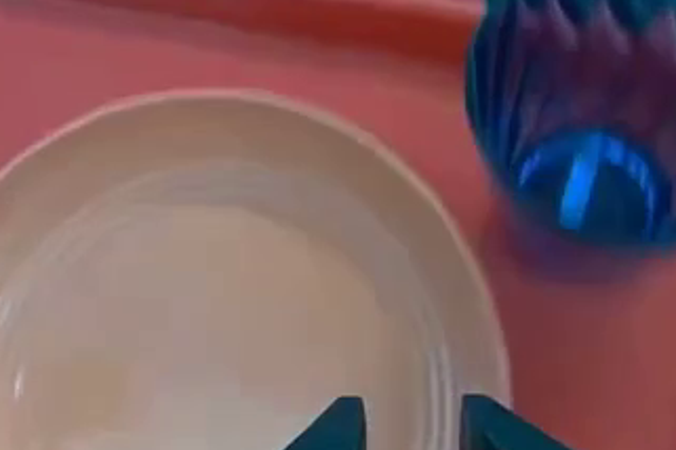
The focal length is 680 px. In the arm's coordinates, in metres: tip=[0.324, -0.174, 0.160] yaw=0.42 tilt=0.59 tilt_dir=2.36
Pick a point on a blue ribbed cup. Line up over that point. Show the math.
Blue ribbed cup: at (653, 99)
Going straight down, the gripper lands at: (478, 430)
Error right in the picture: about 0.064 m
Error up in the picture: about 0.109 m
Picture right, in the arm's axes = (cos(yaw), sin(yaw)) = (cos(0.42), sin(0.42)) = (0.913, 0.408)
Picture up, in the arm's axes = (-sin(yaw), cos(yaw)) = (-0.408, 0.913)
Move = error right * picture right + error up * picture up = 0.064 * (0.913, 0.408) + 0.109 * (-0.408, 0.913) = (0.014, 0.126) m
Target = tip + move = (0.324, -0.174) + (0.014, 0.126) = (0.338, -0.048) m
Length of the move = sqrt(0.014^2 + 0.126^2) = 0.127 m
Lined up already (within 0.02 m)? 0.127 >= 0.02, so no
